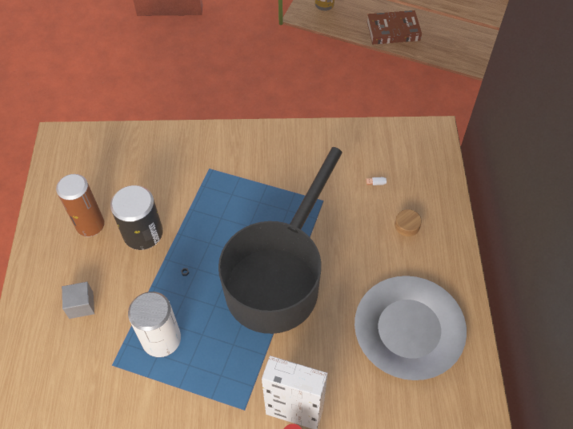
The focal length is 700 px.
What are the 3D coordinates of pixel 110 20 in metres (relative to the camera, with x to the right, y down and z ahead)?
(-0.643, -0.712, 2.579)

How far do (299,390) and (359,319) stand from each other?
0.259 metres

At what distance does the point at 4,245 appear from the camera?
6.834 feet

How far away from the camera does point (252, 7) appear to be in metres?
2.610

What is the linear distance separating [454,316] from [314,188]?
1.066 feet

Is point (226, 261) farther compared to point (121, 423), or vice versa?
point (226, 261)

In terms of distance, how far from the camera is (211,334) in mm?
1197

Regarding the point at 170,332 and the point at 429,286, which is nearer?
the point at 170,332

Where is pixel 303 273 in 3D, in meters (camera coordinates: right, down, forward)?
(0.031, 0.106, 1.252)

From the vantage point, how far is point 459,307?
120.5cm

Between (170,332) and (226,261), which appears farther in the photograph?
(226,261)

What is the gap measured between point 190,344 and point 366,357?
29.7 cm

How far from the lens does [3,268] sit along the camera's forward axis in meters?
2.044

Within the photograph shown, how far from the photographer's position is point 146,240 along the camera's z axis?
4.127ft

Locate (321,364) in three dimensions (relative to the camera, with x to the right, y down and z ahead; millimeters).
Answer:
(58, 250, 1169)

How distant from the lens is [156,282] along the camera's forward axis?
1.250 metres

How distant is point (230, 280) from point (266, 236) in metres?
0.101

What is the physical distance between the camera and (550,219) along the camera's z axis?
3.375 ft

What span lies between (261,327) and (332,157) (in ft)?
1.057

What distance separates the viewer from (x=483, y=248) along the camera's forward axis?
1.387m

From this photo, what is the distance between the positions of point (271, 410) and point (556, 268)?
480 millimetres
